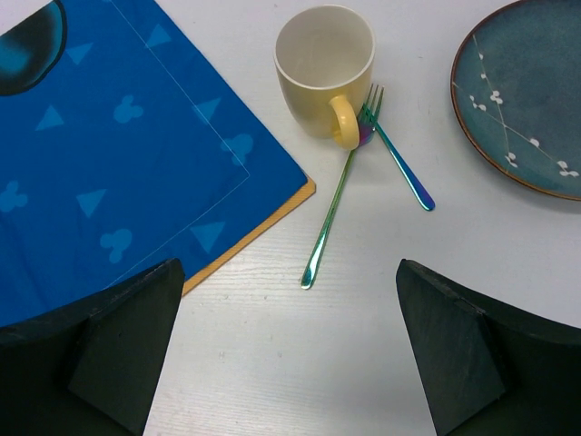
What's the camera's distance to the iridescent fork at (414, 180) in millimetres? Just the number. Answer: 342
I want to know how far the teal plate at (526, 99) is from the camera. [millimetres] Just the number. Answer: 340
The cream mug at (322, 68) is how far from the camera in millimetres? Just the number. Answer: 328
Can you tell me whether point (411, 397) or point (93, 147) is closer to the camera? Answer: point (411, 397)
